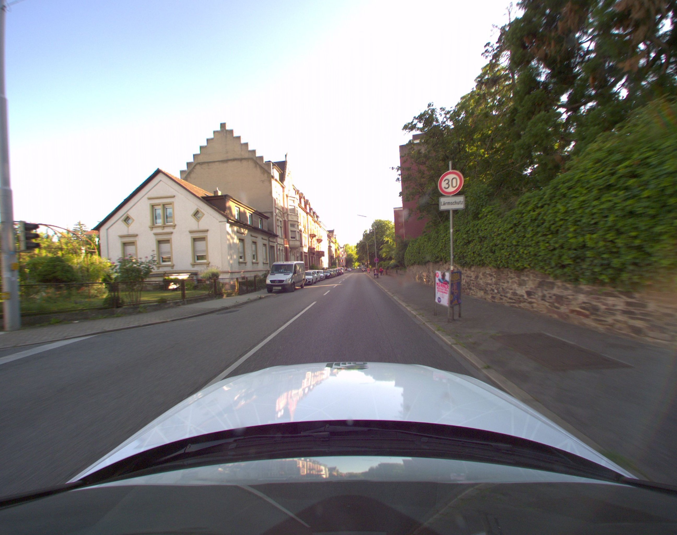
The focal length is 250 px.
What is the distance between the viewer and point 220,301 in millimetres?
14025

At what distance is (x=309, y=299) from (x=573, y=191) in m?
10.6

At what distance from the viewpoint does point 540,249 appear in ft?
18.8

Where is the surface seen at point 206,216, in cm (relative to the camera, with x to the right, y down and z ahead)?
(-1102, -393, 2040)

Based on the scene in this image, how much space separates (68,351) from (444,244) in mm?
13261

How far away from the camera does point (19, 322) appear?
23.6 feet

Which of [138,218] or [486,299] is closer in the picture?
[486,299]

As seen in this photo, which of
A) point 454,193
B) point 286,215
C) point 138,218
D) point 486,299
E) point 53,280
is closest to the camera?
point 454,193

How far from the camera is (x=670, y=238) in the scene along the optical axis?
131 inches

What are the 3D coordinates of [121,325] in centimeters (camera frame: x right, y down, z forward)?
(-708, 187, 808)

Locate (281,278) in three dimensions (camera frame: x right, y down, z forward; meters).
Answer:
(-4.46, 0.90, 18.29)

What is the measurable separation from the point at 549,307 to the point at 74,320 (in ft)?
45.3

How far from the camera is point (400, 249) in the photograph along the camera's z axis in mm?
27854

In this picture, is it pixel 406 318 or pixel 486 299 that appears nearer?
pixel 406 318

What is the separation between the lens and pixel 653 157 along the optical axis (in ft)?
11.3

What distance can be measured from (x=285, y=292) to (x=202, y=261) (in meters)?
7.72

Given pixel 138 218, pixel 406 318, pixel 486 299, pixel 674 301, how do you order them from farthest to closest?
pixel 138 218
pixel 486 299
pixel 406 318
pixel 674 301

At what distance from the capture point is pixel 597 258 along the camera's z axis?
4.43m

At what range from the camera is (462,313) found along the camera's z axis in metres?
7.16

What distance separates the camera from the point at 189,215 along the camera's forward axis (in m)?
20.6

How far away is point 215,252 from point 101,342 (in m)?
15.1

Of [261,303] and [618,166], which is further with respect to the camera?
[261,303]

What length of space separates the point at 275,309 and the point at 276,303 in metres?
2.36
